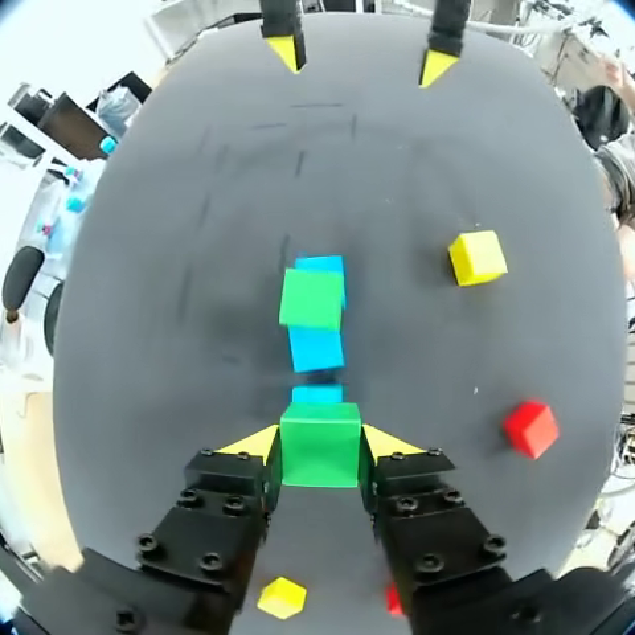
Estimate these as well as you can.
If I tell someone standing where the camera is to look left of the red cube seen at [532, 429] to find the blue cube seen at [316, 347], is that correct advice?
yes
To start with the rightmost of the two items in the image, which should the arm pick up, the blue cube seen at [316, 347] or the yellow cube seen at [475, 252]?
the yellow cube
Does moving the yellow cube seen at [475, 252] a short way to the right in the image take it farther from the green cube seen at [311, 300]?
yes
In the picture, if the red cube seen at [532, 429] slid a little to the left, would the sideways gap between the red cube seen at [532, 429] and the green cube seen at [311, 300] widen?
no
